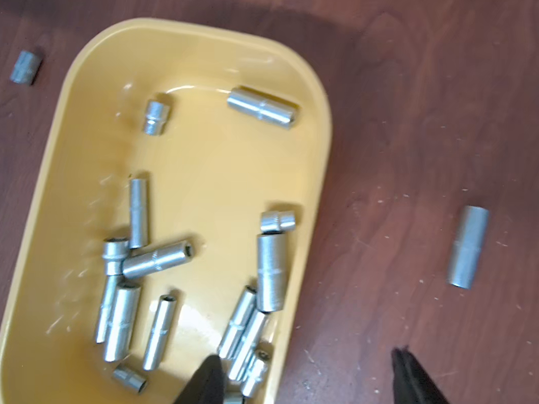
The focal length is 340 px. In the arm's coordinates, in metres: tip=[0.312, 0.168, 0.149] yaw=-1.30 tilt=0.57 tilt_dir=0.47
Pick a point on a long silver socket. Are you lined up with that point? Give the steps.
Long silver socket: pixel (469, 239)
Where the gripper would land: (343, 282)
Offset right in the image ≈ 0.079 m
Offset up in the image ≈ 0.029 m
Image right, in the arm's axes = (cos(yaw), sin(yaw)) = (cos(-1.30), sin(-1.30)) = (0.267, -0.964)
Image up, in the arm's axes = (-sin(yaw), cos(yaw)) = (0.964, 0.267)
Move = offset right × image right + offset up × image up = 0.079 × (0.267, -0.964) + 0.029 × (0.964, 0.267) = (0.049, -0.068) m
New position = tip + move = (0.312, 0.168) + (0.049, -0.068) = (0.361, 0.100) m
Length of the move = √(0.049² + (-0.068)²) = 0.084 m
Lined up (within 0.02 m)? 0.084 ≥ 0.02, so no
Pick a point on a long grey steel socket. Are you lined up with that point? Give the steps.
Long grey steel socket: pixel (167, 303)
Where the gripper would land: (343, 282)
Offset right in the image ≈ -0.121 m
Offset up in the image ≈ -0.016 m
Image right, in the arm's axes = (cos(yaw), sin(yaw)) = (cos(-1.30), sin(-1.30)) = (0.267, -0.964)
Image up, in the arm's axes = (-sin(yaw), cos(yaw)) = (0.964, 0.267)
Move = offset right × image right + offset up × image up = -0.121 × (0.267, -0.964) + (-0.016) × (0.964, 0.267) = (-0.048, 0.112) m
New position = tip + move = (0.312, 0.168) + (-0.048, 0.112) = (0.264, 0.280) m
Length of the move = √((-0.048)² + 0.112²) = 0.122 m
Lined up (within 0.02 m)? 0.122 ≥ 0.02, so no
